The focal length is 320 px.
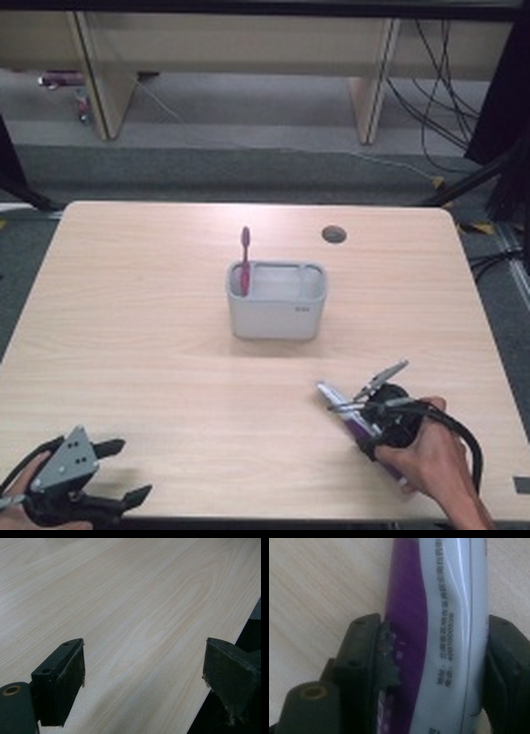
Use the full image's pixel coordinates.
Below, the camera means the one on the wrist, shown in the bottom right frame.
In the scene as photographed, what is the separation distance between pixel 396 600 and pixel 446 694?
27 millimetres

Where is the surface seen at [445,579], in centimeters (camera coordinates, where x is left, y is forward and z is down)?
(-1.0, 7.2, -1.3)

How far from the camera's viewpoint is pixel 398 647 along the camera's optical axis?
0.082 m

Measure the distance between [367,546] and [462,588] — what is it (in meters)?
0.055

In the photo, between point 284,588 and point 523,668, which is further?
point 284,588

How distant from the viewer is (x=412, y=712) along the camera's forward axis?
76 mm

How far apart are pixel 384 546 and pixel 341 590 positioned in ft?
0.073

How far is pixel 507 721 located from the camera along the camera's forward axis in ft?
0.239

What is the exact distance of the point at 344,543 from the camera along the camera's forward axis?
11.5cm

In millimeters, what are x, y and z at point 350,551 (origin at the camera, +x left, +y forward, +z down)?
(18, 115, -31)

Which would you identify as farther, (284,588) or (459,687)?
(284,588)

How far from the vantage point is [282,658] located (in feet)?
0.386

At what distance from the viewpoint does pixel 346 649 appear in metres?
0.077

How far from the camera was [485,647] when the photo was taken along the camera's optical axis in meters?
0.077

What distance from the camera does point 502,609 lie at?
11.7 cm

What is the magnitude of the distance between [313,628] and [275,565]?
27mm

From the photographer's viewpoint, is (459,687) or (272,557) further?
(272,557)

